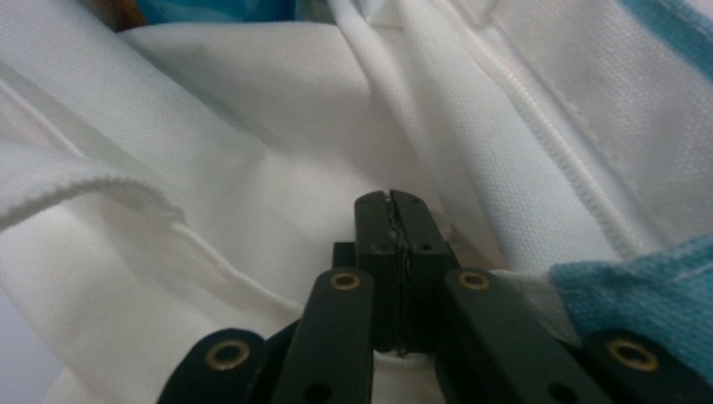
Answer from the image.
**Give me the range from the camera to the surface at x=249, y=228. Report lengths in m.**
The depth is 0.125 m.

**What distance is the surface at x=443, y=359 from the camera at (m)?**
The depth is 0.076 m.

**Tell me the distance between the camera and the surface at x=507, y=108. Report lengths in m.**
0.093 m, roughly.

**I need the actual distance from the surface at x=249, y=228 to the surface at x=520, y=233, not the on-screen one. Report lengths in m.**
About 0.085 m, straight-line.

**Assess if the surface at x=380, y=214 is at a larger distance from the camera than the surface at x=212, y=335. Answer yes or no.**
yes

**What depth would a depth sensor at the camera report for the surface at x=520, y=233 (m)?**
It's 0.082 m away.

